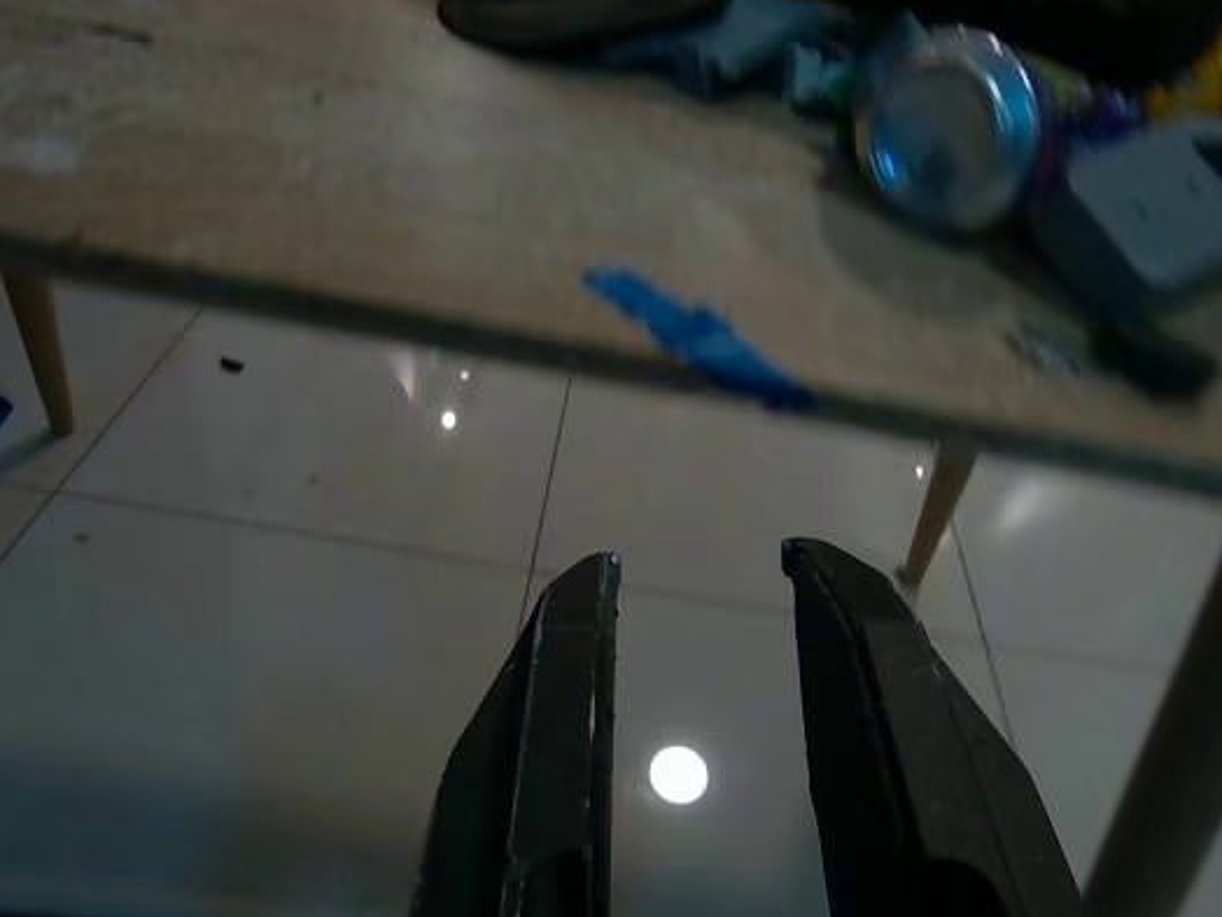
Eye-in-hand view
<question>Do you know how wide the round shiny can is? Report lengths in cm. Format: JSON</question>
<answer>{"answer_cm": 7.0}</answer>
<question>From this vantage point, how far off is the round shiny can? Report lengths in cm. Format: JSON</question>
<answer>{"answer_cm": 32.3}</answer>
